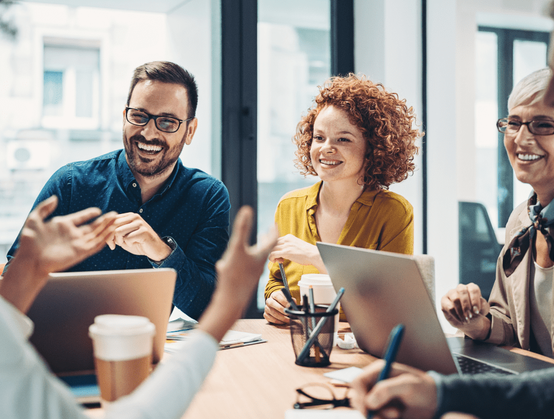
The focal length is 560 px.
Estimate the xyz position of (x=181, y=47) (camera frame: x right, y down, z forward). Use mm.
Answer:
(-545, -925, 3247)

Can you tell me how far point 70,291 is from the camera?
3.72 ft

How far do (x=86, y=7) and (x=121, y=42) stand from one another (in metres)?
0.24

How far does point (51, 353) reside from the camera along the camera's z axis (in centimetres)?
120

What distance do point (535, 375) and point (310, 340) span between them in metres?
0.48

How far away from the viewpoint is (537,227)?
1.71m

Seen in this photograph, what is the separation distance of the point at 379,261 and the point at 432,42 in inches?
104

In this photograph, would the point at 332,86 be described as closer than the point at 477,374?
No

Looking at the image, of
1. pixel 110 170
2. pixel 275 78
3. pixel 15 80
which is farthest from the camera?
pixel 275 78

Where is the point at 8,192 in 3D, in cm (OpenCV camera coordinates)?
(-139, -9, 291)

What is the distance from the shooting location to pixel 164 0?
3.21m

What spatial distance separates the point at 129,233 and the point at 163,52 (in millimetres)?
1748

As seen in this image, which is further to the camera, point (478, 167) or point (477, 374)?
point (478, 167)

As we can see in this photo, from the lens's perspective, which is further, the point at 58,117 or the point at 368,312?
the point at 58,117

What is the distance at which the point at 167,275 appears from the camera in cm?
119

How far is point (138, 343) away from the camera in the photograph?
3.31ft

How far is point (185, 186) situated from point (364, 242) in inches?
30.6

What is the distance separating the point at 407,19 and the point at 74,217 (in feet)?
9.24

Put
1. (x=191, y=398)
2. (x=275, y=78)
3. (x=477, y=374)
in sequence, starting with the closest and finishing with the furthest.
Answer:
(x=191, y=398)
(x=477, y=374)
(x=275, y=78)

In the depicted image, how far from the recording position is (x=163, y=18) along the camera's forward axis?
3201 millimetres

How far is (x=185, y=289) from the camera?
202cm

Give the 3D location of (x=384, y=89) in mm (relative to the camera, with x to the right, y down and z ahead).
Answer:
(470, -524, 2486)

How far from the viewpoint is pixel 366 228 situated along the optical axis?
2178 mm
